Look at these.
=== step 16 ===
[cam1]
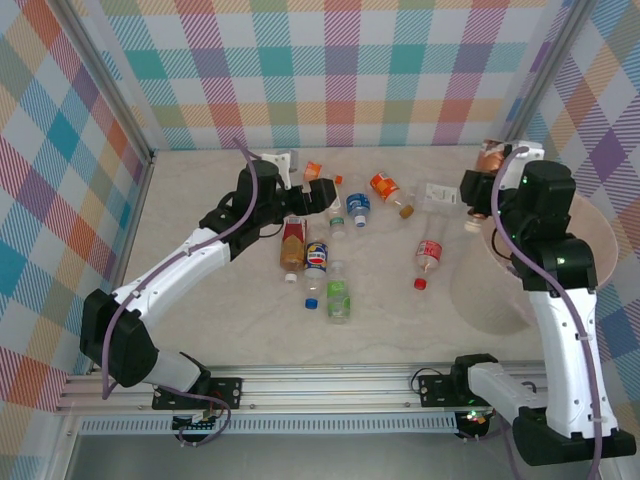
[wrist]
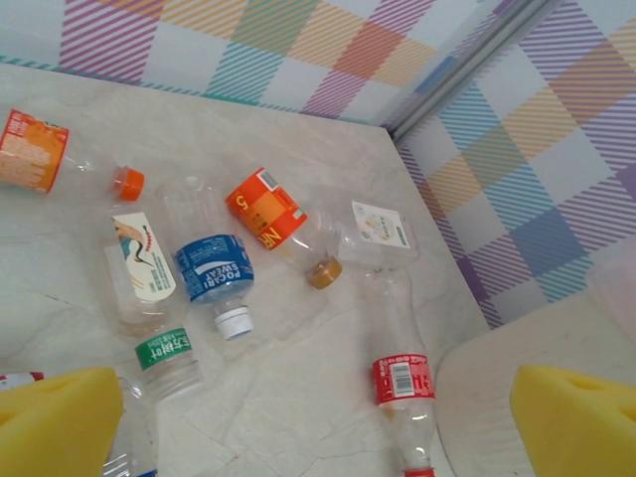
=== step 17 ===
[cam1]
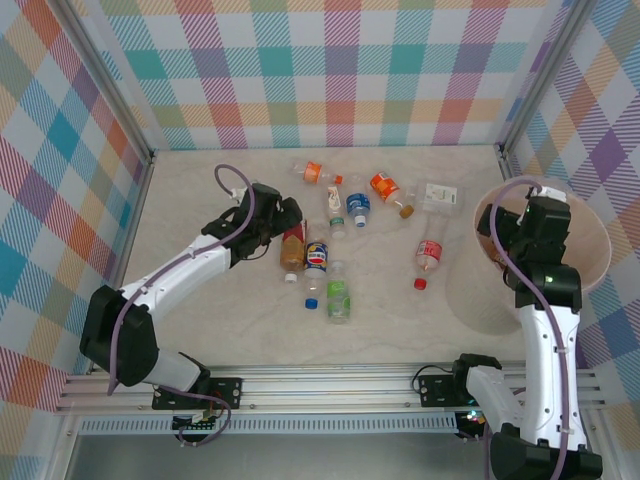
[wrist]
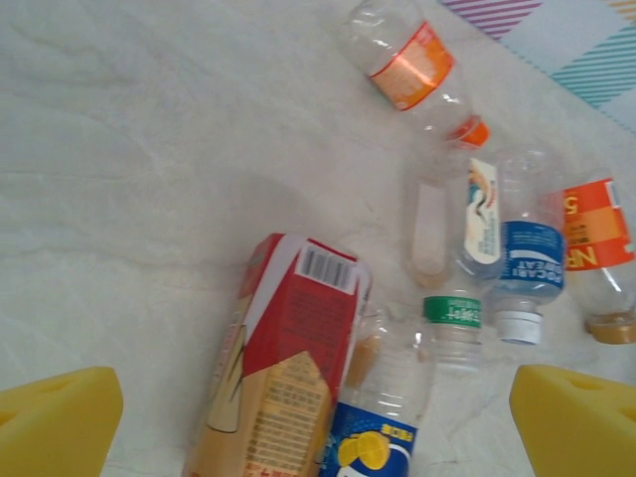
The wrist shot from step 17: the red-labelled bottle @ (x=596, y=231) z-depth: 33.8 cm
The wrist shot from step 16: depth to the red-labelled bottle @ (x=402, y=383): 40.3 cm
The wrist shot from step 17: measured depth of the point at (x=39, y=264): 21.0 cm
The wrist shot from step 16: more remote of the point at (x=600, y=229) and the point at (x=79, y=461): the point at (x=600, y=229)
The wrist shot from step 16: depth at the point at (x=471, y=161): 72.3 cm
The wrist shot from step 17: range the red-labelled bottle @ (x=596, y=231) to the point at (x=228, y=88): 33.1 cm
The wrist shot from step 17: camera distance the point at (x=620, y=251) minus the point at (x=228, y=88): 5.5 cm
